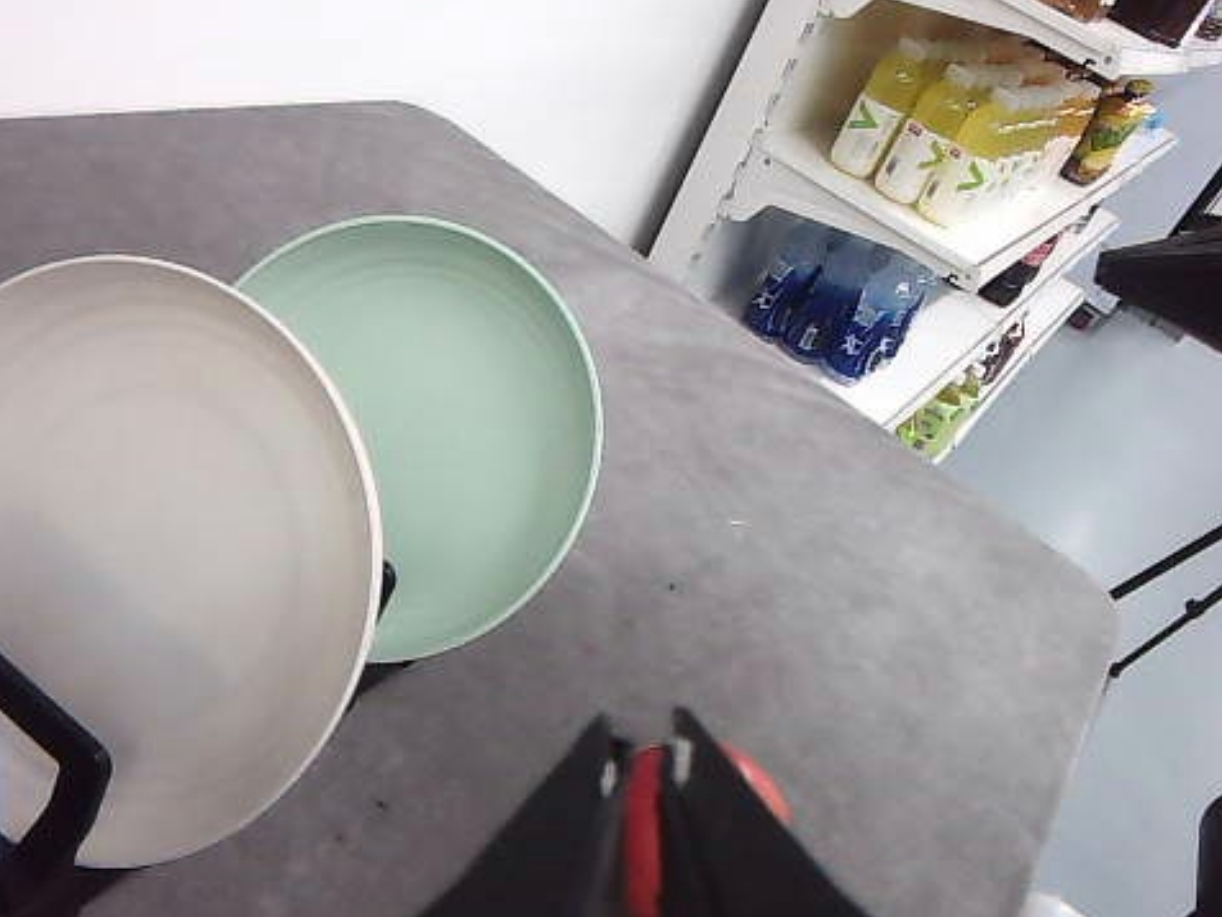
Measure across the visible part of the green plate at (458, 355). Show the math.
True size ~ 19.1 cm
Edge pixels: (377, 216), (518, 608)
Apparent size = sqrt((518 - 377)**2 + (608 - 216)**2) = 417 px
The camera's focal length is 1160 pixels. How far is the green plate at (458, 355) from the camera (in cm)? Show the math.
Depth = focal length * true size / apparent size = 1160 * 19.1 / 417 = 53.1 cm
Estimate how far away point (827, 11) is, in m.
1.575
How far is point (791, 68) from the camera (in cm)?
162.8
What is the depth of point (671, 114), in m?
1.575
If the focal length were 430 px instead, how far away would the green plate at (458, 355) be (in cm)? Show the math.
Depth = focal length * true size / apparent size = 430 * 19.1 / 417 = 19.7 cm
